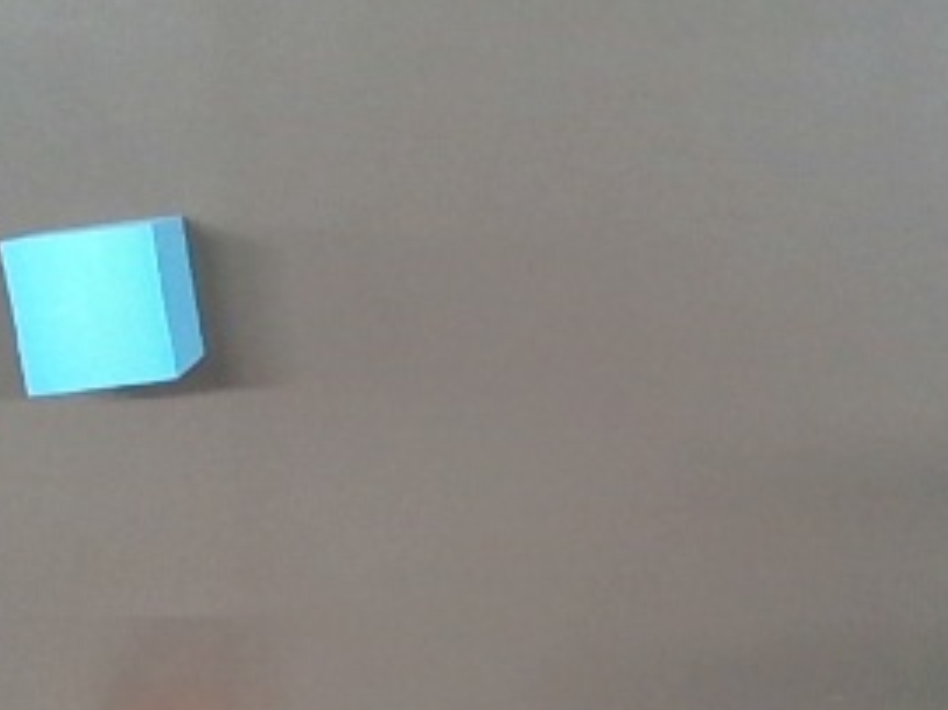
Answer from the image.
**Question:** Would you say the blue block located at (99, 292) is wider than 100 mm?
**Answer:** no

